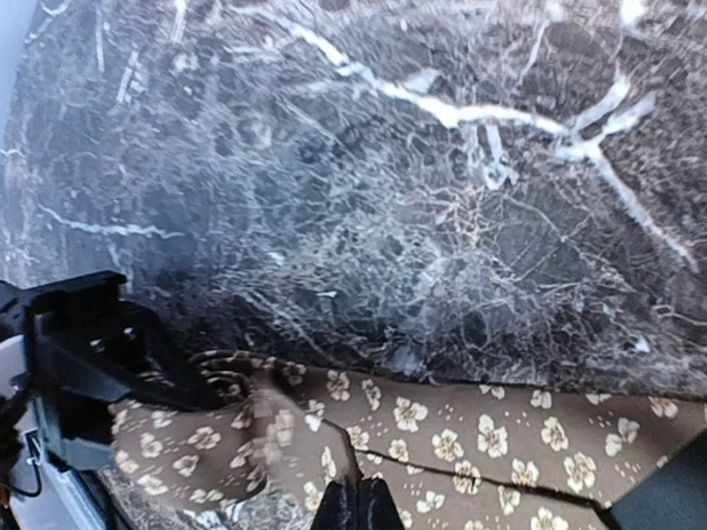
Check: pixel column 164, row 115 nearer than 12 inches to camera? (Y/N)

Y.

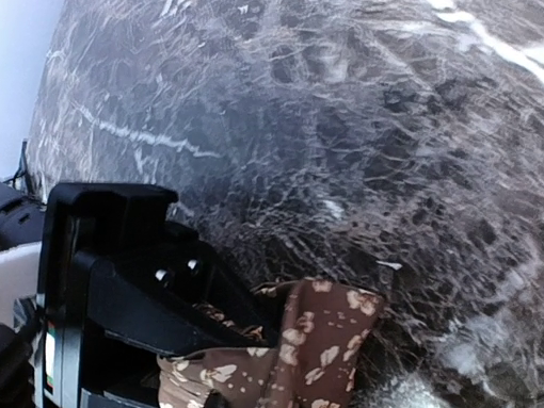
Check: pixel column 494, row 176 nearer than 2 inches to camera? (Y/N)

N.

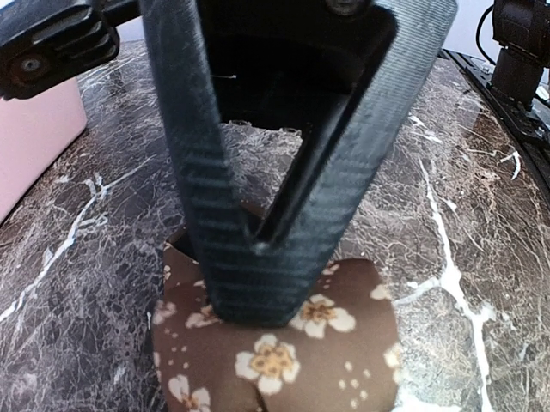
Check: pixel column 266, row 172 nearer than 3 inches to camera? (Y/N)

N.

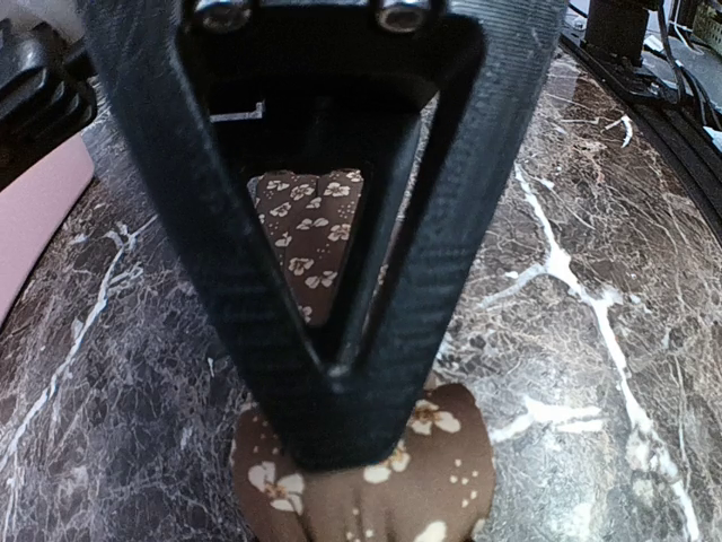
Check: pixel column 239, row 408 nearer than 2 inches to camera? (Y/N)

N.

